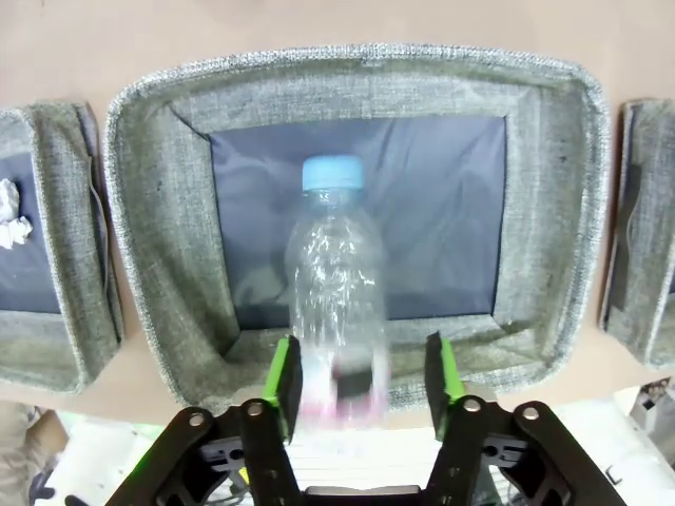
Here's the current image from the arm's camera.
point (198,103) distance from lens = 23 cm.
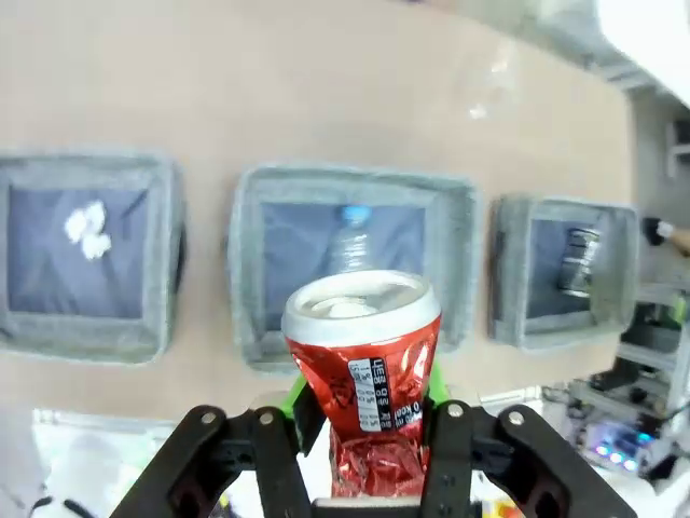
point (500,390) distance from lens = 59 cm.
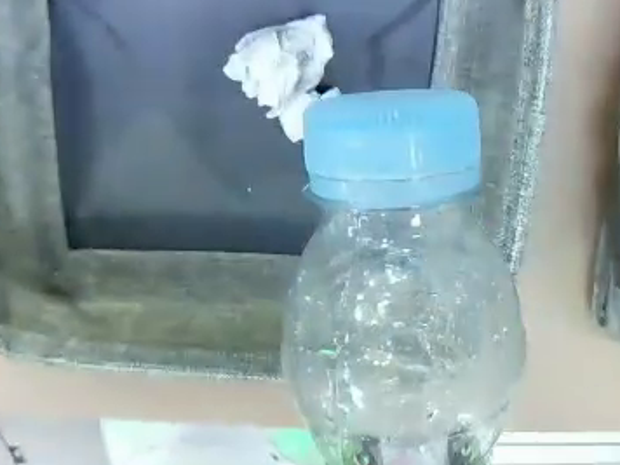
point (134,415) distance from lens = 43 cm.
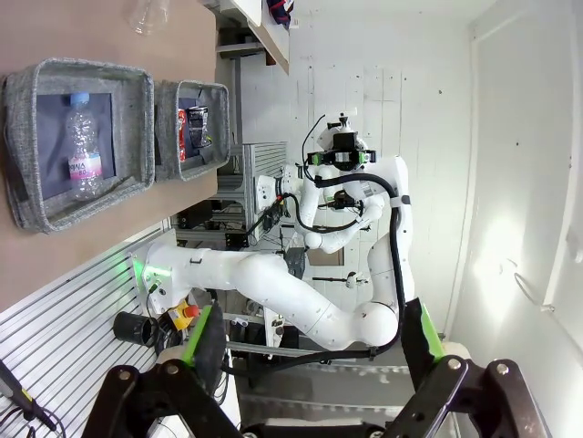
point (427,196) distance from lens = 352 cm.
